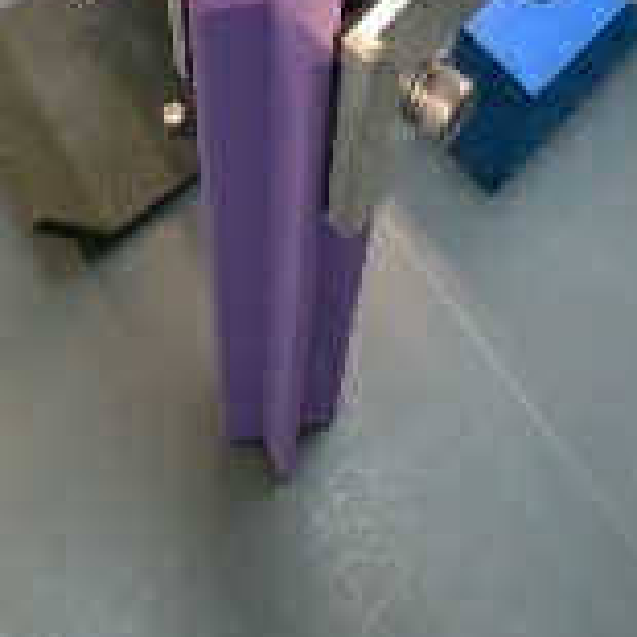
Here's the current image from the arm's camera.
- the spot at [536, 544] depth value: 24.0 centimeters
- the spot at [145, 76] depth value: 28.8 centimeters
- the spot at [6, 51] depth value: 28.0 centimeters
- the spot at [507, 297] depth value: 27.5 centimeters
